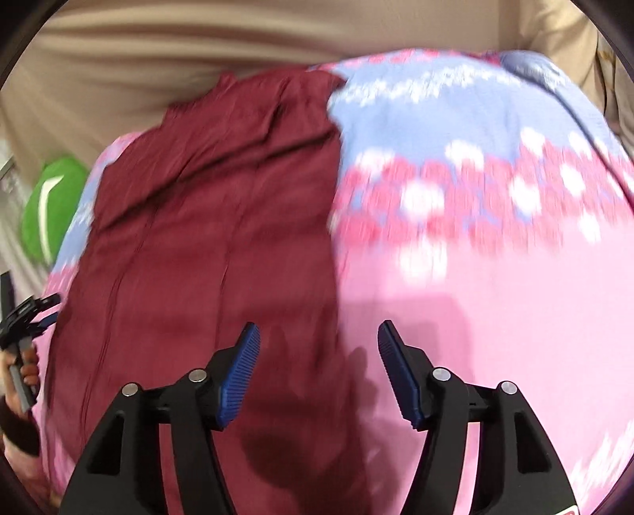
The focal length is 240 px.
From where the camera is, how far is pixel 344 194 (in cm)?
19.3

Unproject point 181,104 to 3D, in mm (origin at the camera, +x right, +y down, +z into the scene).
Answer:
(-291, -343, 375)

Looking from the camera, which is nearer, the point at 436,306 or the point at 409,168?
the point at 436,306

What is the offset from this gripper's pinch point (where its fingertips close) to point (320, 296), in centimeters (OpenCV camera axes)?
(0.0, -1.7, 2.4)

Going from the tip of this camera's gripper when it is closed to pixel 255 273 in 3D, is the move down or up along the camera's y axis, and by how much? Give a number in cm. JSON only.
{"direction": "up", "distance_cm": 3.2}

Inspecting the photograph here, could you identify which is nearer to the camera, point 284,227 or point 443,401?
point 443,401

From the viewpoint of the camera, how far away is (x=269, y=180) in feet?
0.710

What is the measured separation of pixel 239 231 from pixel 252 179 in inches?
2.40

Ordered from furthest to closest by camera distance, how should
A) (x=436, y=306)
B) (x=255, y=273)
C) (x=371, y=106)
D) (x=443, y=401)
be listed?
(x=371, y=106), (x=255, y=273), (x=436, y=306), (x=443, y=401)

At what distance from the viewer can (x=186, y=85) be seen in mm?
335

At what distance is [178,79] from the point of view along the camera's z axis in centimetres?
31.5

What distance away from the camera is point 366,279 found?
15.5cm

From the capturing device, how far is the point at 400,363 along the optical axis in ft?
0.274

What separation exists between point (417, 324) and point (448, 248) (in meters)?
0.057

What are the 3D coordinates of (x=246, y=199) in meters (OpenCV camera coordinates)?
(-0.067, -0.063, 0.216)

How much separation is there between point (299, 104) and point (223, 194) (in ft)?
0.449

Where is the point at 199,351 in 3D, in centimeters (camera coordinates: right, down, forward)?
(-8.4, 6.0, 15.2)

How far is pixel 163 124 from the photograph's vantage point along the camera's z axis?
0.374 metres

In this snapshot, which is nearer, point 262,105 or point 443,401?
point 443,401

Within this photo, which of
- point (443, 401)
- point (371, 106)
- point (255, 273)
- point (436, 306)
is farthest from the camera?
point (371, 106)

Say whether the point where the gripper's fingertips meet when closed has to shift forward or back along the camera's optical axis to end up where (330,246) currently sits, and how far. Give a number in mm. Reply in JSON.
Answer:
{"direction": "forward", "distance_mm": 42}

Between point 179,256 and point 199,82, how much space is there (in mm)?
389

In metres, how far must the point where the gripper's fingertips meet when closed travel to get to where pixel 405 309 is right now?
0.053

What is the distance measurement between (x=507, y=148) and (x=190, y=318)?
0.318 metres

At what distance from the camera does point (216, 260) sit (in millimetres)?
190

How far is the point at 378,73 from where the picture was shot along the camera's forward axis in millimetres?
280

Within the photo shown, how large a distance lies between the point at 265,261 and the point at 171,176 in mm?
160
